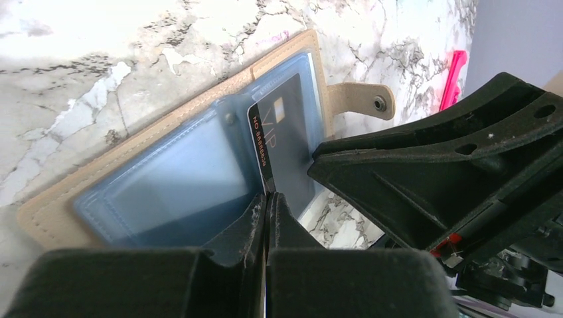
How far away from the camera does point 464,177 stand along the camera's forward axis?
0.476ft

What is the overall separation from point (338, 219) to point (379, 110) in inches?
4.21

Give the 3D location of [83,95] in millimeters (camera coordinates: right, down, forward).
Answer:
(-65, -22, 92)

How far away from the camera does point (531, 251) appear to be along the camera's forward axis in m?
0.157

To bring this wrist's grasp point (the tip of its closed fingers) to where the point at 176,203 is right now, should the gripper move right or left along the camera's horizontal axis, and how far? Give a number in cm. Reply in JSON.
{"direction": "left", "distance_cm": 3.6}

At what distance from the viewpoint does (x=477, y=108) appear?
0.525ft

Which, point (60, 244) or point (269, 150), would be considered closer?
point (60, 244)

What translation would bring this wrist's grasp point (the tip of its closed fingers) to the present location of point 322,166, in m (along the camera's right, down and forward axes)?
(0.029, -0.016, 0.016)

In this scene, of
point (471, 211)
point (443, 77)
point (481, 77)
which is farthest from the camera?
point (481, 77)

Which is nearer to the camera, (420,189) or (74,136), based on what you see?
(74,136)

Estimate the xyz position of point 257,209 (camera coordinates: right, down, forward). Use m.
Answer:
(-0.011, 0.018, 0.114)

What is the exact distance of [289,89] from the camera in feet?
0.500

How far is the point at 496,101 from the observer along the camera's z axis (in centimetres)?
15.7

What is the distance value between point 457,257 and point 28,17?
0.202 metres

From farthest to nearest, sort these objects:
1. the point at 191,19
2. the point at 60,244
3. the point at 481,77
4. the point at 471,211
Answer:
1. the point at 481,77
2. the point at 471,211
3. the point at 191,19
4. the point at 60,244

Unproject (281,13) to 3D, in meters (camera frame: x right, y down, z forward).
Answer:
(-0.001, -0.080, 0.153)

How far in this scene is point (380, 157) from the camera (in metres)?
0.153

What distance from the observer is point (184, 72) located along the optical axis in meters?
0.117

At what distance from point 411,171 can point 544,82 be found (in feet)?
1.847

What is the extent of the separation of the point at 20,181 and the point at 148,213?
37 millimetres

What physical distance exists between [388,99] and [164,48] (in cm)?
12.0

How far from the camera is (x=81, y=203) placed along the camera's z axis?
0.290 feet

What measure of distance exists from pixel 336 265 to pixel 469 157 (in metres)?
0.129

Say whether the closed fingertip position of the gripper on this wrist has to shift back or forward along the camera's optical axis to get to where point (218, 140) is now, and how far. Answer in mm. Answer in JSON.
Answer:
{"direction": "back", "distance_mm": 22}

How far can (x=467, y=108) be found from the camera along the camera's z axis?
0.165 metres

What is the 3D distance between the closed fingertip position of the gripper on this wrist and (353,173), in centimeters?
5.0
